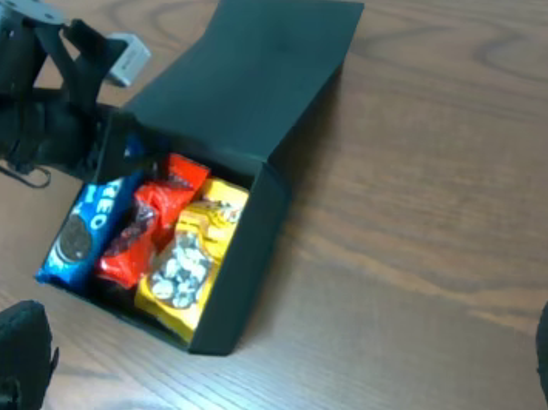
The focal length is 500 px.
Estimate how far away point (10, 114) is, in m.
0.363
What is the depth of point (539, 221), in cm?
44.3
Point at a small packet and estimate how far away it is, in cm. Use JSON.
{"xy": [162, 196], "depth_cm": 51.7}
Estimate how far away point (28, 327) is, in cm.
8.7
